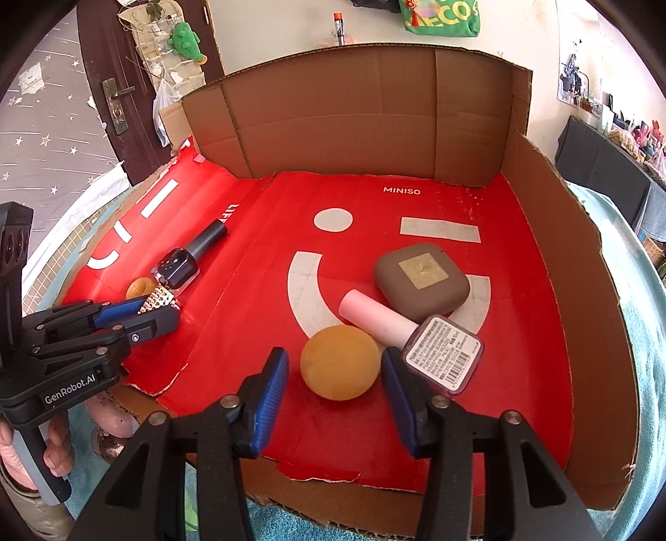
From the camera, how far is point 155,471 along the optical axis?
0.135 ft

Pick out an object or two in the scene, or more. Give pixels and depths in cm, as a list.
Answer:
- brown square case [421, 275]: 13.6 cm
- orange ball [340, 361]: 11.0 cm
- pink nail polish bottle [416, 341]: 11.2 cm

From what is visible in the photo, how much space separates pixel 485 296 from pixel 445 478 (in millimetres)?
126

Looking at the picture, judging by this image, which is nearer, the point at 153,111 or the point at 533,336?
the point at 533,336

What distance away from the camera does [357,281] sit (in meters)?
0.164

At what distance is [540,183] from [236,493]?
0.690 ft

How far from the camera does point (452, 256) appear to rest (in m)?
0.168

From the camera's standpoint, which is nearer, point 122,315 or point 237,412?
point 237,412

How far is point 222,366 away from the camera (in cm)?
13.7

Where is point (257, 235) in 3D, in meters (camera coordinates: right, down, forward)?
(-0.064, -0.045, 0.205)

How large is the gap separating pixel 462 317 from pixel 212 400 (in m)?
0.153

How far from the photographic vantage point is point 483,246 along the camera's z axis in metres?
0.168

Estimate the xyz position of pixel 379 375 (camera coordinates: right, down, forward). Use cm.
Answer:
(2.3, 4.4, 12.3)

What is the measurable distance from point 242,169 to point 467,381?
1.020ft

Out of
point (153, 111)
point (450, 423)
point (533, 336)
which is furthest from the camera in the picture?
point (153, 111)

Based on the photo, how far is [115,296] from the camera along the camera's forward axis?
174mm

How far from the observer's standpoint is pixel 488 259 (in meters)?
0.161

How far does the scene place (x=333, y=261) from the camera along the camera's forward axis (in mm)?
177
